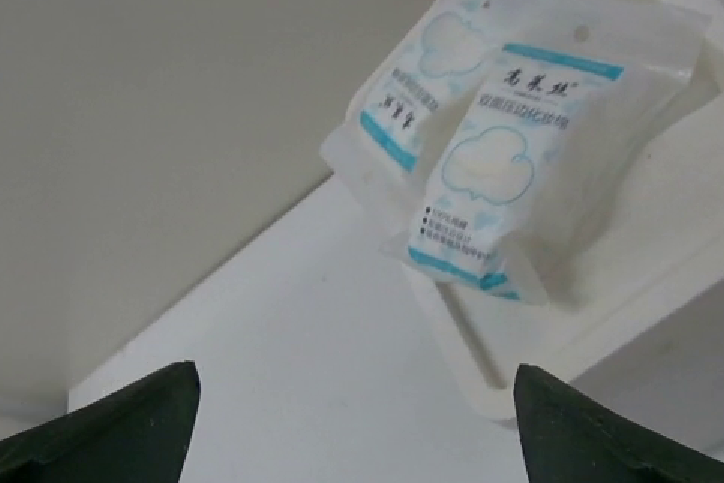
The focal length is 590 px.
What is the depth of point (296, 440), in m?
0.685
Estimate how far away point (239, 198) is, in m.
0.810
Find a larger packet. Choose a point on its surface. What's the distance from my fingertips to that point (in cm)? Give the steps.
Where the fingertips would meet: pixel (352, 379), depth ≈ 14.9 cm
Larger packet: pixel (570, 98), depth ≈ 26.9 cm
Forward = object depth - fingertip depth = 26.9 - 14.9 = 12.0 cm
Right of the fingertips ≈ 9.5 cm
Down from the fingertips ≈ -11.3 cm
Total distance = √(forward² + right² + down²) = √(12.0² + 9.5² + (-11.3)²) = 19.0 cm
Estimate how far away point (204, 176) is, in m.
0.761
